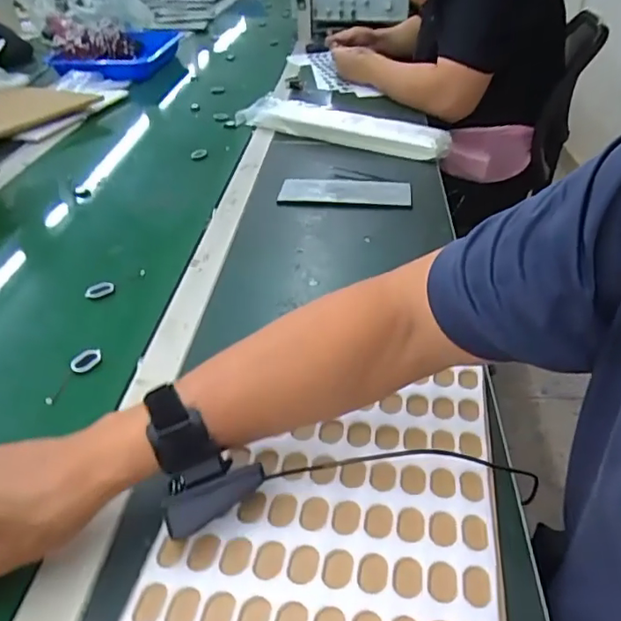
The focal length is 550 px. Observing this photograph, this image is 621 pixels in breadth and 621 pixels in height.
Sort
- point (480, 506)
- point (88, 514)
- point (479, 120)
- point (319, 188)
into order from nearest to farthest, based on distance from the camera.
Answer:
point (88, 514) → point (480, 506) → point (319, 188) → point (479, 120)

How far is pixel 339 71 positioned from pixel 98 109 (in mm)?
548

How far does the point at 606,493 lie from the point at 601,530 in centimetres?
2.4

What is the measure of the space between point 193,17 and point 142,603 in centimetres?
206.9

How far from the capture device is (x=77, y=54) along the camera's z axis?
1.29 m

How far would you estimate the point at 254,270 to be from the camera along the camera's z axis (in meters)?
0.64

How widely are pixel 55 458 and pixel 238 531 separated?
130mm

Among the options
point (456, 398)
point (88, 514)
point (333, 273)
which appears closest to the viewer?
point (88, 514)

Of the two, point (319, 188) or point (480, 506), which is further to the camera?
point (319, 188)

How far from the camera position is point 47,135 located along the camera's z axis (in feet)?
3.39

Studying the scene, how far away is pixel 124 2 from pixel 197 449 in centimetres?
168.7

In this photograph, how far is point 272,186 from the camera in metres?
0.86

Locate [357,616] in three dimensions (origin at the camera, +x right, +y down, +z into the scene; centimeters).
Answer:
(3.0, 19.0, 33.1)

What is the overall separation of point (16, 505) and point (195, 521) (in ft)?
0.34

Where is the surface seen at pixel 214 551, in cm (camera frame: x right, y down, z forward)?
(-6.5, 16.5, 37.4)

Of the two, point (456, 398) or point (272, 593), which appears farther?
point (456, 398)

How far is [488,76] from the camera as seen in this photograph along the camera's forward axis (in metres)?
1.06

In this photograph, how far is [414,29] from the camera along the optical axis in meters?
1.36

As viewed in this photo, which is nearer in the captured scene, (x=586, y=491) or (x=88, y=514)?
(x=586, y=491)

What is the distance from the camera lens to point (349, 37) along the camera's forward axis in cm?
133.5

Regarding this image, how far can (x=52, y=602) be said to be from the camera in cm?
36.0

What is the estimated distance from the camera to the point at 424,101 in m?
1.10

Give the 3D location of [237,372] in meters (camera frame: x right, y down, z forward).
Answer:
(-0.045, 0.040, 0.353)
